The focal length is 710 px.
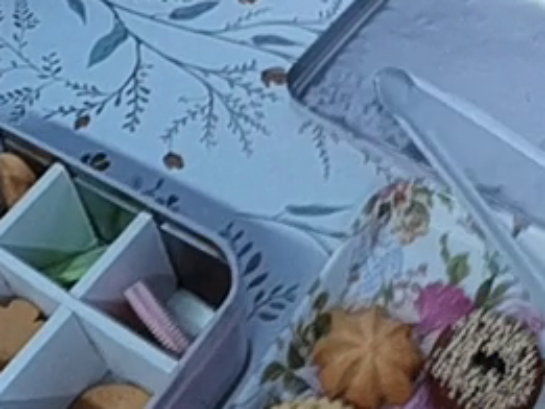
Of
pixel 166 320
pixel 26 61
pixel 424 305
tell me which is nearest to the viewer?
pixel 166 320

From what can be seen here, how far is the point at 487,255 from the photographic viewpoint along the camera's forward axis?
29.2 centimetres

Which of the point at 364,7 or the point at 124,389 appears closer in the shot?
the point at 124,389

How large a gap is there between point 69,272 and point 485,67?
0.241 meters

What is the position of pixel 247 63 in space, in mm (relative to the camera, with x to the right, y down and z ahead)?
(-13, -74, 372)

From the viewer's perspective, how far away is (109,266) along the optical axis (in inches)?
9.35

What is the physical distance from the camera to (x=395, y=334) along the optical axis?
0.851ft

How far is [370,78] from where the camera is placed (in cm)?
36.0

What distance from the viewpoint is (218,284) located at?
9.88 inches

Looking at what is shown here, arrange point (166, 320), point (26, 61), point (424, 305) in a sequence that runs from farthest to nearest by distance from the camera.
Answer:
point (26, 61), point (424, 305), point (166, 320)

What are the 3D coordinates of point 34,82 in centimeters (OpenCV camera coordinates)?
(-12.9, -6.7, 36.9)

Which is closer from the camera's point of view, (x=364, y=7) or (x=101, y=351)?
(x=101, y=351)

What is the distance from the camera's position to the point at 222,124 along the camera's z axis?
345 mm

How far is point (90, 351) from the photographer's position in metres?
0.239

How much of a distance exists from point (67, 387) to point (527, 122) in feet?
0.815

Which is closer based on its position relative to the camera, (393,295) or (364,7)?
(393,295)

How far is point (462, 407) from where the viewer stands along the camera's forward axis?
23.7 cm

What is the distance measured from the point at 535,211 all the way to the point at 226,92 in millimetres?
162

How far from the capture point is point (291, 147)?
1.102 feet

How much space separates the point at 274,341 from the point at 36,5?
0.906ft

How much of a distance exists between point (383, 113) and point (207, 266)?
0.456 feet

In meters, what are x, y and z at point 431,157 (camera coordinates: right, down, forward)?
(0.074, -0.022, 0.326)

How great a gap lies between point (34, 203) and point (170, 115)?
11.1 centimetres
